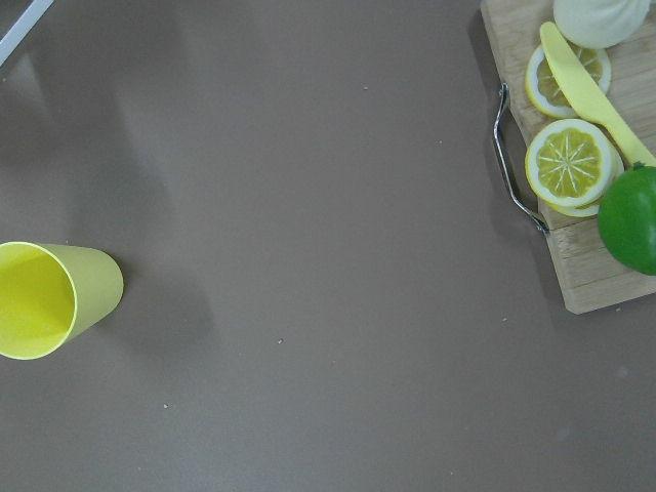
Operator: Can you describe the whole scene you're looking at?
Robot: I'm looking down at a plain grey-brown surface that is mostly empty. On the left a yellow cup lies with its open end facing left, and at the upper right is a wooden board with a metal handle. The board holds lemon slices, a yellow knife, a green lime-like fruit and a whitish rounded item that is partly out of view.
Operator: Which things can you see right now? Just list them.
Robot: Yellow cup, wooden board, lemon slices, yellow knife, green fruit, whitish rounded item
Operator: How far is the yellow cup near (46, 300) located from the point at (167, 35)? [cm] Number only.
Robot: 22.2
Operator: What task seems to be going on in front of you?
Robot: It looks like items are being arranged on or picked from a cutting board, though the exact task isn't clear.
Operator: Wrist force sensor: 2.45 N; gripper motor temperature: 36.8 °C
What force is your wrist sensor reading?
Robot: My wrist force sensor reads 2.45 N.
